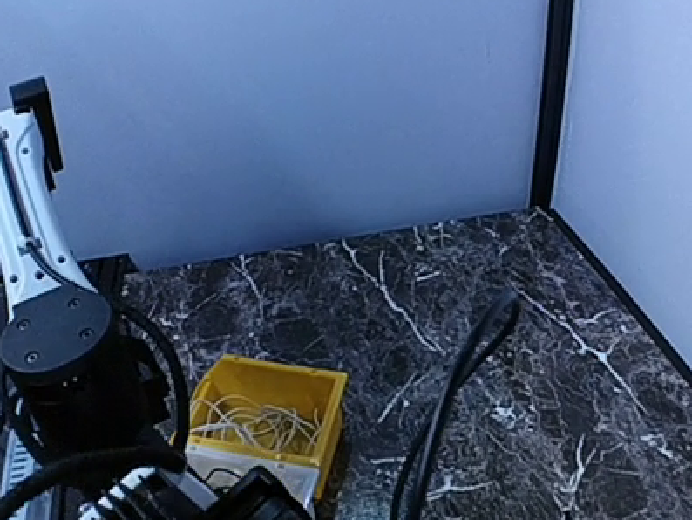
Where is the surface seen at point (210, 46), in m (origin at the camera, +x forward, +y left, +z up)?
(0.789, 0.194, 0.297)

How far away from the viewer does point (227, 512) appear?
0.233 m

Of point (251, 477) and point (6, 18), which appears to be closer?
point (251, 477)

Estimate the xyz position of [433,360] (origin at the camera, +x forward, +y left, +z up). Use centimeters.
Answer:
(72.2, -10.6, -12.3)

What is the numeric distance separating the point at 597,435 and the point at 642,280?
0.922 feet

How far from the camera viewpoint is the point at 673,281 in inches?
27.79

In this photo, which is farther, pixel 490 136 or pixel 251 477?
pixel 490 136

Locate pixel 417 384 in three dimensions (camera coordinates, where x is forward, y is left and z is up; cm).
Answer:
(69.2, -8.3, -14.7)

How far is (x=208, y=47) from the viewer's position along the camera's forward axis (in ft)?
2.592

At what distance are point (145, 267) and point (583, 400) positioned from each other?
0.707m

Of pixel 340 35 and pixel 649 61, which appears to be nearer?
pixel 649 61

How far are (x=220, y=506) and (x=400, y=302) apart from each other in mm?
596

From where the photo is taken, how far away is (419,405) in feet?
2.182

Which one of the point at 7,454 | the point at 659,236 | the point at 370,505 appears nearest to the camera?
the point at 370,505

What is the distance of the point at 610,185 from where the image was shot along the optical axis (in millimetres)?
825

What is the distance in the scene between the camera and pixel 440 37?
84.7 cm

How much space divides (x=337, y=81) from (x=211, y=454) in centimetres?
56.2

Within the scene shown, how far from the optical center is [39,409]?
0.774ft

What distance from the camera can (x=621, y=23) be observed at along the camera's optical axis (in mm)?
716

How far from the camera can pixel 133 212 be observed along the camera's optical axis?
907 millimetres

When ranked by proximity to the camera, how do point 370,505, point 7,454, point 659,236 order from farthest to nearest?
1. point 659,236
2. point 7,454
3. point 370,505

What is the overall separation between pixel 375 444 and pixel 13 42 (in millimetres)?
716

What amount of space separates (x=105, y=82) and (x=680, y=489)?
892mm
